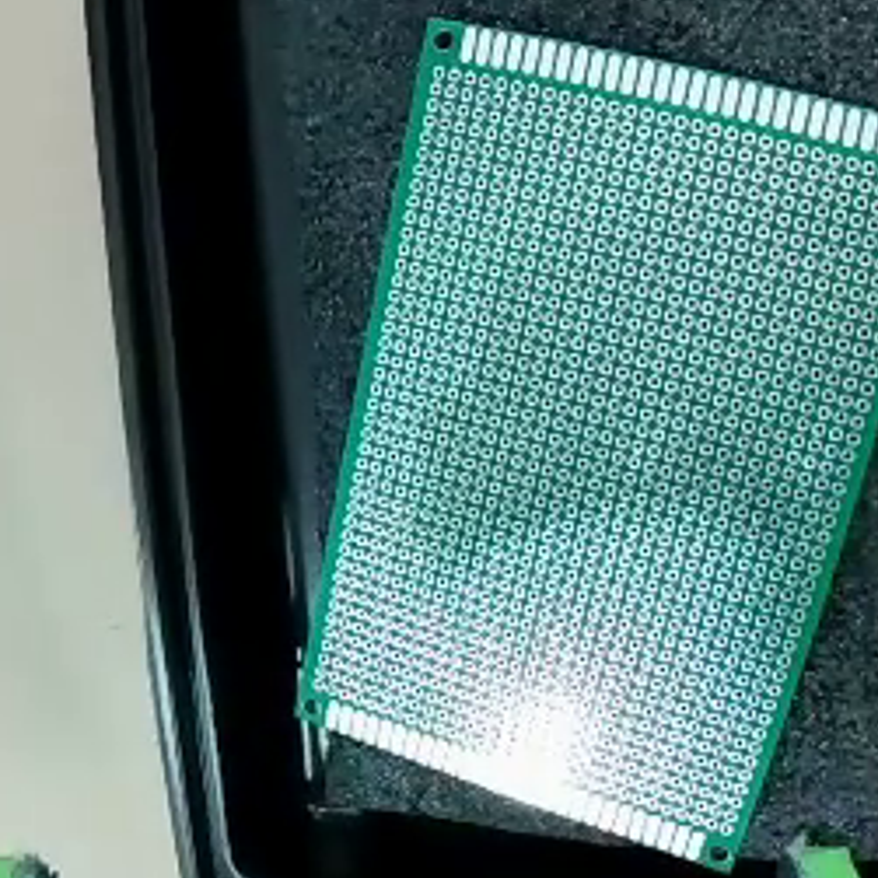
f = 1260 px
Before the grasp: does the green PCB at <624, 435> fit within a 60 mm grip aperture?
No.

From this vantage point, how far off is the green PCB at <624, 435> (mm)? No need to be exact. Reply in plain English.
Roughly 189 mm from the viewpoint.

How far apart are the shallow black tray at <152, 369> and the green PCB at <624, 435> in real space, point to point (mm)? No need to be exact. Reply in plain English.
About 75 mm, straight-line.

